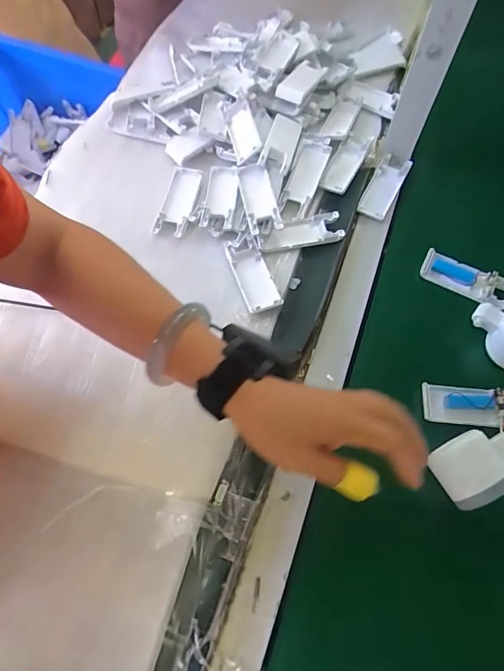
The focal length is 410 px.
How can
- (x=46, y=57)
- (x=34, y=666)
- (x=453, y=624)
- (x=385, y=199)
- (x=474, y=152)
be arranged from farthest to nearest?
(x=46, y=57), (x=474, y=152), (x=385, y=199), (x=453, y=624), (x=34, y=666)

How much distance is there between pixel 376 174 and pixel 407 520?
441mm

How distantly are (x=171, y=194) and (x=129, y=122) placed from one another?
4.78 inches

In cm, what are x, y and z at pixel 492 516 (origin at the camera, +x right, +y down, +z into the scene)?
(26.3, 19.9, 45.1)

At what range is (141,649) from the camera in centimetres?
34.4

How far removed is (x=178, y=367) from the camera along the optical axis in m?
0.312

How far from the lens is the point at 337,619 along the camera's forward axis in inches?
17.00

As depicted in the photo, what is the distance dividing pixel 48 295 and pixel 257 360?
17.5cm

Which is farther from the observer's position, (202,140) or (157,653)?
(202,140)

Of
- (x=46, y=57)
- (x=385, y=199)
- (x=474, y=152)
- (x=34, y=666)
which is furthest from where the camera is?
(x=46, y=57)

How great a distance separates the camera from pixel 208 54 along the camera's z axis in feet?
2.089

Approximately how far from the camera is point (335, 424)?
27.2 cm

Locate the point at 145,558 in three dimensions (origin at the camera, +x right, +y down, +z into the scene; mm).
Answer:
(-96, 201, 367)

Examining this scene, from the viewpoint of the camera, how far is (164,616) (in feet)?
1.156

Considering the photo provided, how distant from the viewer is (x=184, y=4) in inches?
27.56

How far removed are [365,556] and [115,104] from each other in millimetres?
662

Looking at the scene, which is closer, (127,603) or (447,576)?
(127,603)

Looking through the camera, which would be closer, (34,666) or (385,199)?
(34,666)

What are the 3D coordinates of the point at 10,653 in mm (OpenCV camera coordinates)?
(-205, 271, 344)

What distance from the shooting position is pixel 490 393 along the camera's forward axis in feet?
1.434

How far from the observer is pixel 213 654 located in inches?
13.44

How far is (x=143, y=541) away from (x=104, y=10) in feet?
6.619

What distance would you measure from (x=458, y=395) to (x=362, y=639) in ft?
0.893
